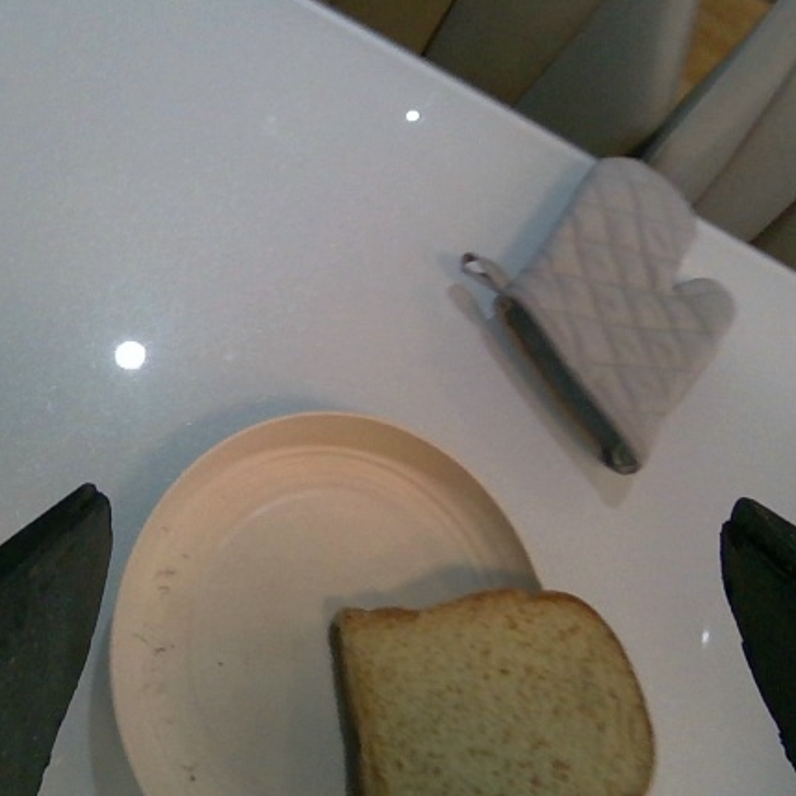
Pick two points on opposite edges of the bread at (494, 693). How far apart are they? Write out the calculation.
True span ≈ 14.0 cm
Edges: (344, 693), (641, 693)
Span in the image = 641 − 344 = 297 px
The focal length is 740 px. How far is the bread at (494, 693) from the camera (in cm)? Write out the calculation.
Distance = focal length × true span ÷ span in the image = 740 × 14.0 ÷ 297 = 34.9 cm
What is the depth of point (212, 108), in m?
0.517
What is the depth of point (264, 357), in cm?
43.1
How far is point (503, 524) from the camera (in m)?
0.398
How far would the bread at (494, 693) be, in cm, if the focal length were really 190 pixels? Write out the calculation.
Distance = focal length × true span ÷ span in the image = 190 × 14.0 ÷ 297 = 9.0 cm
